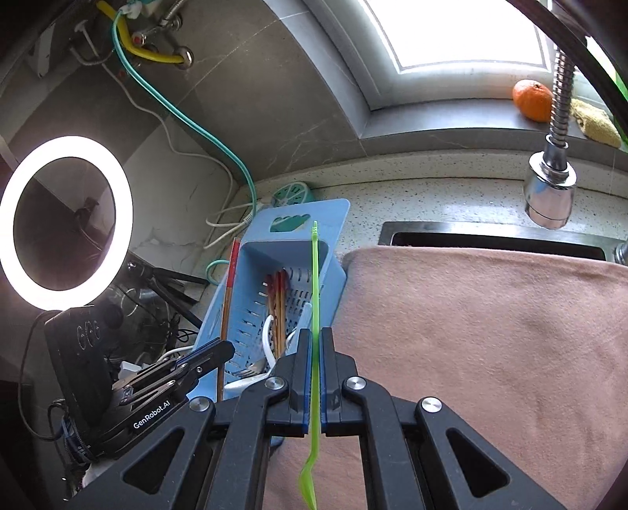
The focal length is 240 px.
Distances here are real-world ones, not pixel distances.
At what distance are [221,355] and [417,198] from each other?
342 millimetres

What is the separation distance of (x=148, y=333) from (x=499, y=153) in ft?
2.792

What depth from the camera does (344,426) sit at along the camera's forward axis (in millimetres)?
66

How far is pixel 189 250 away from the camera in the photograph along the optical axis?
0.498 m

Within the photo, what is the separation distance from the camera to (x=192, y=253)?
504 millimetres

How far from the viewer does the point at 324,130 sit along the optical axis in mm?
356

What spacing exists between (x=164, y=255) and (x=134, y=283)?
0.674 feet

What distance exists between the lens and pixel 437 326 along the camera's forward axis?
21.0cm

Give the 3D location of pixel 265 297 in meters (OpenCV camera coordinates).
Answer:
(-0.082, 0.041, 0.395)

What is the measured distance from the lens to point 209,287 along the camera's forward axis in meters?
0.516

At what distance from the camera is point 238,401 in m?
0.067

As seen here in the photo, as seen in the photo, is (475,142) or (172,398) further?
(475,142)

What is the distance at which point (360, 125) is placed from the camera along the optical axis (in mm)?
353

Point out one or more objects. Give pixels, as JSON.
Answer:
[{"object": "green spoon", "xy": [314, 274]}]

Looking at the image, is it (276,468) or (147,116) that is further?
(147,116)

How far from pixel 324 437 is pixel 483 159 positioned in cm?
41.5

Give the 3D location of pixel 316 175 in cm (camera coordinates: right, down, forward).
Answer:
(0.3, -19.1, 44.9)
